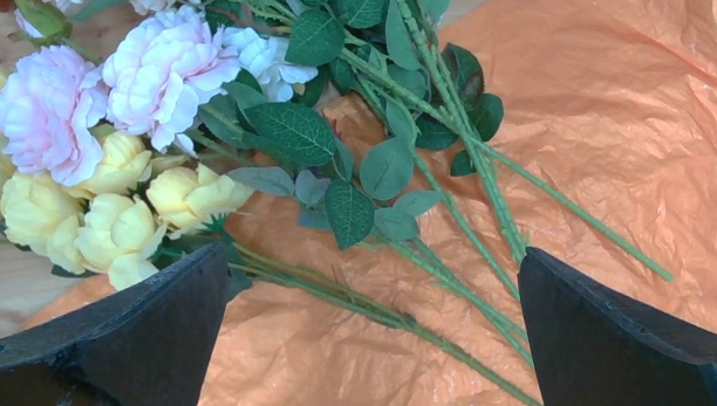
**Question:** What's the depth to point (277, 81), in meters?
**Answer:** 0.308 meters

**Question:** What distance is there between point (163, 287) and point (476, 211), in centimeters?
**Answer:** 27.5 centimeters

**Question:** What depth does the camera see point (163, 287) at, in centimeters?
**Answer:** 10.7 centimeters

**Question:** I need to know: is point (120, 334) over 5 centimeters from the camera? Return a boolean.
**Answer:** true

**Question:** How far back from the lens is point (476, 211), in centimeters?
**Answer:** 35.2 centimeters

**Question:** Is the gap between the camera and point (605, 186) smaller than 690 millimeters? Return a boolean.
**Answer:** true

